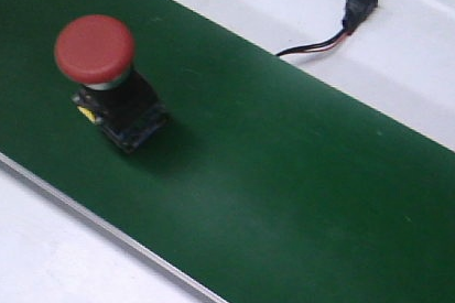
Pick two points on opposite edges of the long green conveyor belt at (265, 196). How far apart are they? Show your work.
Actual size ~ 14.2 cm
Endpoints: (214, 290), (326, 85)
Apparent size = sqrt((326 - 214)**2 + (290 - 85)**2) = 234 px
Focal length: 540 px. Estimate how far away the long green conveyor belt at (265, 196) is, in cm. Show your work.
Depth = focal length * actual size / apparent size = 540 * 14.2 / 234 = 32.8 cm
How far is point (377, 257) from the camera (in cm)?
29.7
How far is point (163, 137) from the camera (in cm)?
32.6
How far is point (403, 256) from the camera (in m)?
0.297
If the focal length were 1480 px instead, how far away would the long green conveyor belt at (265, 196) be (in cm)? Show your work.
Depth = focal length * actual size / apparent size = 1480 * 14.2 / 234 = 89.8 cm
